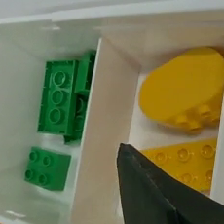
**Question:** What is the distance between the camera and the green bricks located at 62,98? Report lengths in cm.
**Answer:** ~31.6 centimeters.

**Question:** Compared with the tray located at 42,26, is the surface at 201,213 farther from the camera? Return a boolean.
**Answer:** False

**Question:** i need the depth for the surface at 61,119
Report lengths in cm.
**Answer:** ~31.6 centimeters.

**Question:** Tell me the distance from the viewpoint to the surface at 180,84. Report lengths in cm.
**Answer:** ~25.8 centimeters.

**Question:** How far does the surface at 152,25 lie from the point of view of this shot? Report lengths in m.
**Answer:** ~0.230 meters.

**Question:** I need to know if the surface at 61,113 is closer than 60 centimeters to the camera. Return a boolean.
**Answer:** True

